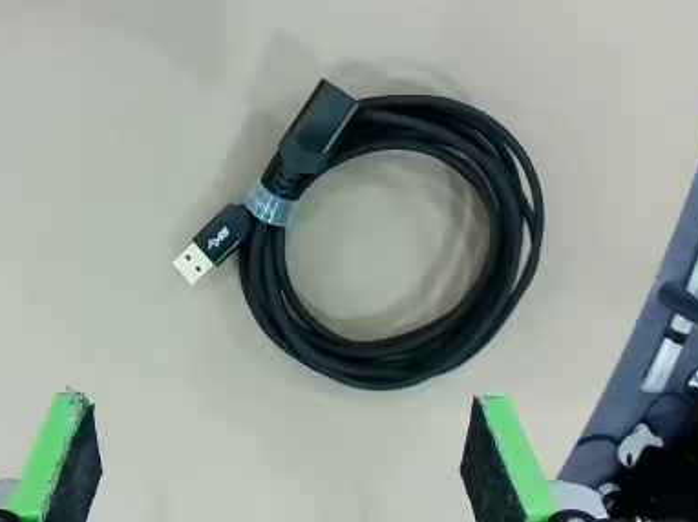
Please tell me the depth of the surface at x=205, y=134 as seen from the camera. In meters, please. 0.250 meters
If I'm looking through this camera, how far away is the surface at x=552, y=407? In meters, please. 0.318 meters
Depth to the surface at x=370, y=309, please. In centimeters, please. 28.4 centimeters
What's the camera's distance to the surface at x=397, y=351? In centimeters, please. 27.6 centimeters
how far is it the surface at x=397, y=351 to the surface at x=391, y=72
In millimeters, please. 115 millimeters
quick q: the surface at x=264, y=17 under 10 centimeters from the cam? no
